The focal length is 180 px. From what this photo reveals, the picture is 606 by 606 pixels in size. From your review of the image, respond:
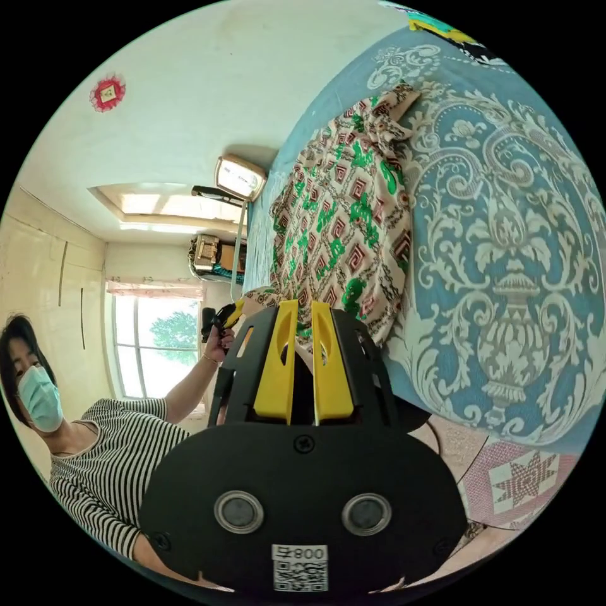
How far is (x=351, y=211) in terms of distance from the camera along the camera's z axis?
0.999 ft

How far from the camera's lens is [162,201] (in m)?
1.50

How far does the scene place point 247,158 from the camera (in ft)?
3.10

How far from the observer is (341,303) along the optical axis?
30.9cm

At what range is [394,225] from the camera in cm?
20.3

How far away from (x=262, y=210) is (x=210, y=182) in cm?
77.8

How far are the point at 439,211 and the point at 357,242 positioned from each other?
0.497ft

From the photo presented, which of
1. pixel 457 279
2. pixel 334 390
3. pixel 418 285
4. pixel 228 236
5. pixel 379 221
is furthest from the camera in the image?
pixel 228 236

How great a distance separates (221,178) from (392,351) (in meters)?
1.62

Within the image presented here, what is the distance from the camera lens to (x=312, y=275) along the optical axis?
0.43 meters

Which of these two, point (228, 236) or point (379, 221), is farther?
point (228, 236)

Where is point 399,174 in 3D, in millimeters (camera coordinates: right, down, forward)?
(139, -197, 192)

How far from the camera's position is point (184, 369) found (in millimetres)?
3471

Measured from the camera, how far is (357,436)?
4.6 cm

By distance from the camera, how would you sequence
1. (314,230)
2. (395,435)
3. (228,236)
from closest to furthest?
(395,435) < (314,230) < (228,236)

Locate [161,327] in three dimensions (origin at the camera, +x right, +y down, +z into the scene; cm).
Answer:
(-321.7, 42.0, 316.6)

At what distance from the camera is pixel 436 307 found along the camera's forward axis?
0.16m

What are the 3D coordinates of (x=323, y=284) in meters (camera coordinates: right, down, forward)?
(0.040, -0.052, 0.378)

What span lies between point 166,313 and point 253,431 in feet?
14.29

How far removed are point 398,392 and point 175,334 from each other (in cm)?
439.9

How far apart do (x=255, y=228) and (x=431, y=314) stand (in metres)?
1.32

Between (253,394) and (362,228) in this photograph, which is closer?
(253,394)

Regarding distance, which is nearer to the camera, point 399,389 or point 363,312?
point 399,389
